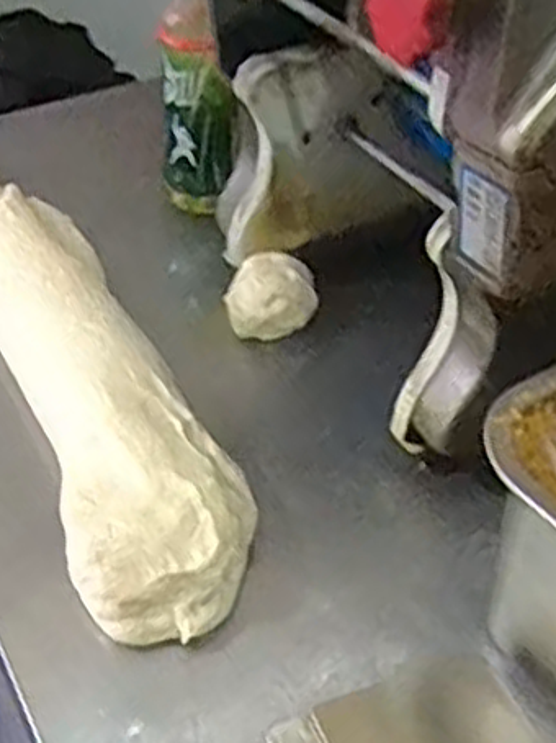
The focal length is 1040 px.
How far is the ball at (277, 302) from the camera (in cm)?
78.8
